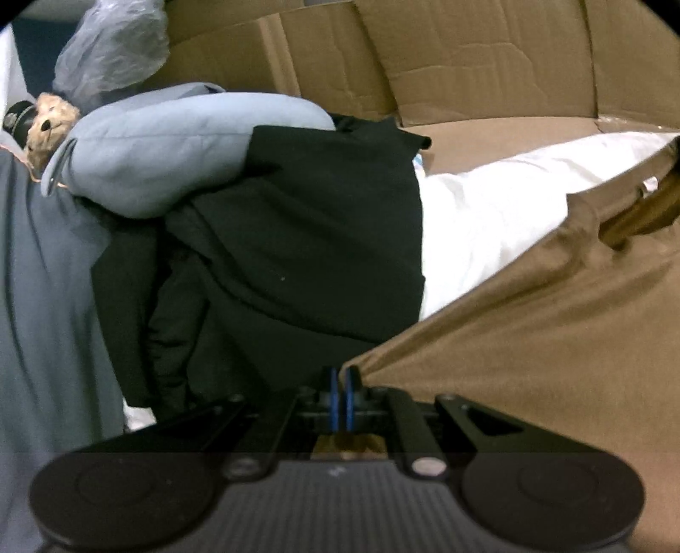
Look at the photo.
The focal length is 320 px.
What's the 3D distance pixel x=221, y=68 to pixel x=471, y=201?
Answer:
Roughly 32.8 cm
How far away does pixel x=221, y=68 sit from the point where this was shot?
Answer:
Roughly 29.9 cm
I'd like the distance from the camera to pixel x=475, y=129.
Answer:
Roughly 31.9 cm
Does pixel x=129, y=400 appear deeper in the image than pixel x=471, y=201? Return a boolean.
Answer:
False
Is pixel x=489, y=156 less than 60 cm out from the lens? Return a boolean.
Answer:
True
Tell me how far into the scene pixel x=372, y=298 sits, measured from the camera.
Answer:
Roughly 17.6 cm
Now find how far pixel x=372, y=298 is from pixel x=223, y=234.
Answer:
Roughly 10.0 cm
Pixel x=223, y=234 is how far from the camera?
Answer:
Roughly 18.9 cm
